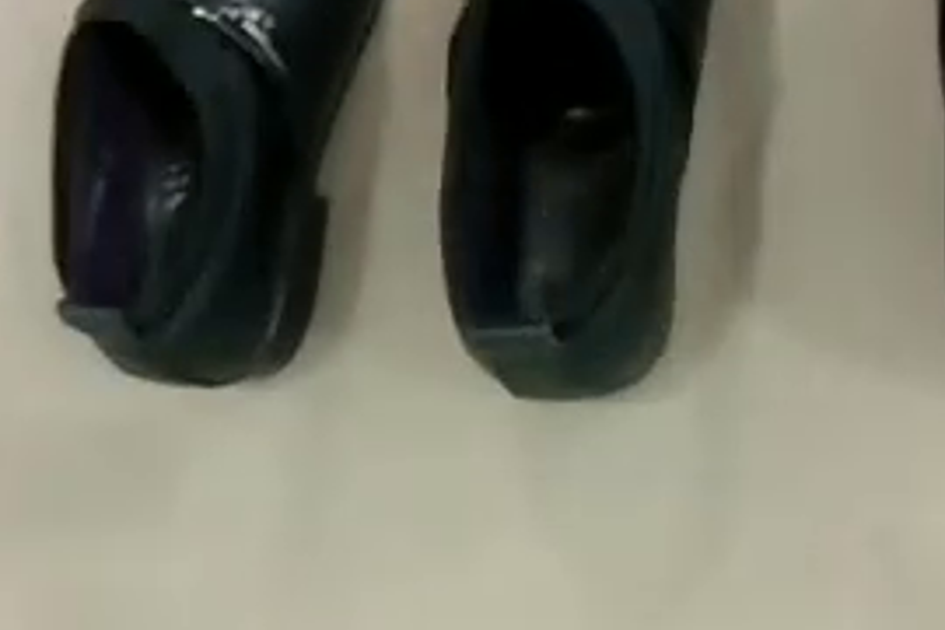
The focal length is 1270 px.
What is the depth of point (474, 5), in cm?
36.7
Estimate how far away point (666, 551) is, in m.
0.435
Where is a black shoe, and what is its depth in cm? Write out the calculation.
Pixel: (544, 127)
Edges: (468, 7), (700, 45)
Apparent size = √((700 − 468)² + (45 − 7)²) = 235 px
True size ≈ 7.1 cm
Depth = focal length × true size ÷ apparent size = 1270 × 7.1 ÷ 235 = 38.4 cm
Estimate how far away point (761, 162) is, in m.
0.428
